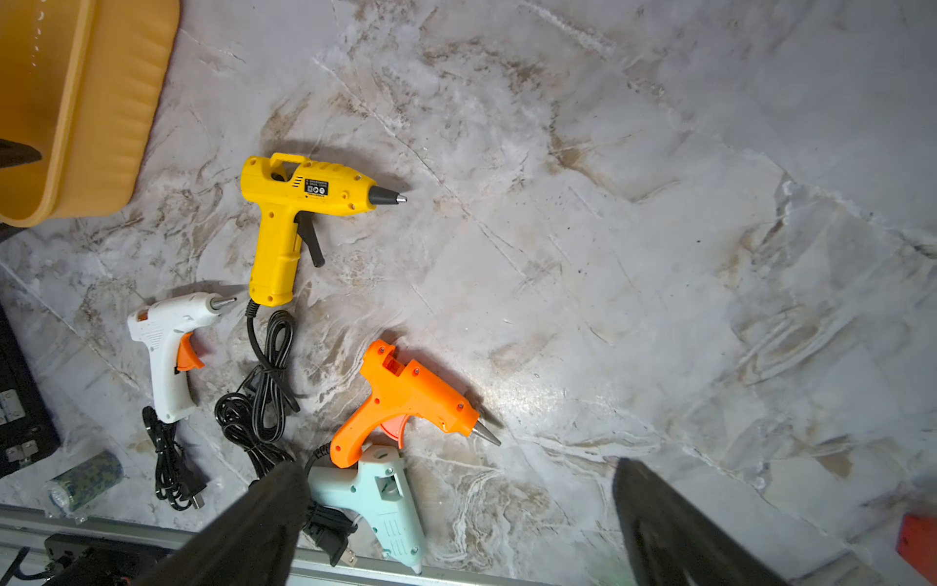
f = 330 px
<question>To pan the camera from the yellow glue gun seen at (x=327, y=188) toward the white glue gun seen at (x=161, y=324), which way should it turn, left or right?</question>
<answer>left</answer>
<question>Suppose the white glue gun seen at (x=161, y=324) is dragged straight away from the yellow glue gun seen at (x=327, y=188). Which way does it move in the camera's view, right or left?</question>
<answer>left</answer>
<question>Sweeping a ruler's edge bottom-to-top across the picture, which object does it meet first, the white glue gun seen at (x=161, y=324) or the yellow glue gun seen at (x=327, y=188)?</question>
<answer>the white glue gun</answer>
